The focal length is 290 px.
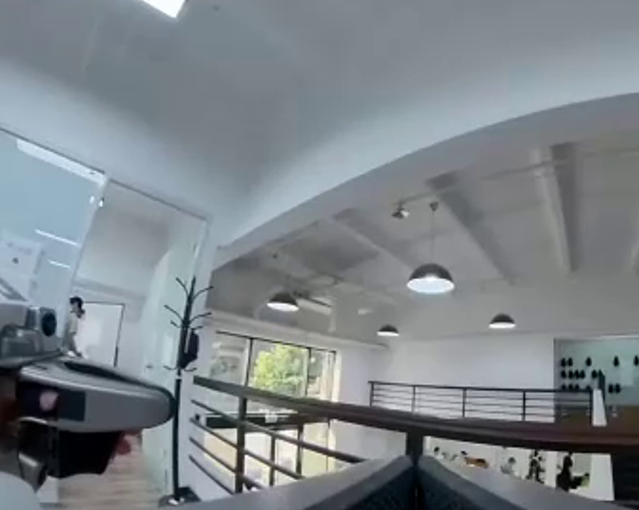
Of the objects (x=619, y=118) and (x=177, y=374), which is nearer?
(x=619, y=118)

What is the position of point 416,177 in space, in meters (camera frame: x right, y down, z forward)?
(0.467, -0.411, 1.430)

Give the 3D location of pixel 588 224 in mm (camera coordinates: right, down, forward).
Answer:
(3948, -722, 3198)

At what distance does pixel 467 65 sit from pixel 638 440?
70.84 inches

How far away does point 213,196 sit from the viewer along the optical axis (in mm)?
2855

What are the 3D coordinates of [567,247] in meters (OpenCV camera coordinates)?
(4.150, -0.365, 3.794)

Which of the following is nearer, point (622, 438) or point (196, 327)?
point (622, 438)

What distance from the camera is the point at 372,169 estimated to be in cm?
147.7

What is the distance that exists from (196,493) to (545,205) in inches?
201.91

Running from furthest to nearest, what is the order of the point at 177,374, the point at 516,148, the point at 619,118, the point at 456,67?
the point at 177,374
the point at 456,67
the point at 516,148
the point at 619,118

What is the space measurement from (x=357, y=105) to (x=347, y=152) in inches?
19.35

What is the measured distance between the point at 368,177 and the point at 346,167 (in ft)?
0.668

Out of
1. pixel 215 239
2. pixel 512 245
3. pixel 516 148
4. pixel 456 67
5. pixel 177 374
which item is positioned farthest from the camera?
pixel 512 245

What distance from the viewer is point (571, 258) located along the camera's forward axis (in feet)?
13.085

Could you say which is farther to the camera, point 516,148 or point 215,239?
point 215,239

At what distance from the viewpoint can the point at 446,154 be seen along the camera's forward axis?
123.5 centimetres

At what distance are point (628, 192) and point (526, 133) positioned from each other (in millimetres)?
3358

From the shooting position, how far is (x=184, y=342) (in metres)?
2.181

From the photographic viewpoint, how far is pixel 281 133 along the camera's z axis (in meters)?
2.800

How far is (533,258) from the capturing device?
4.409 m

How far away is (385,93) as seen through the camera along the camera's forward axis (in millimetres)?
1781

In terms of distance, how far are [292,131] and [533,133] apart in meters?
2.089

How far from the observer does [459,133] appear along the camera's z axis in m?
1.126
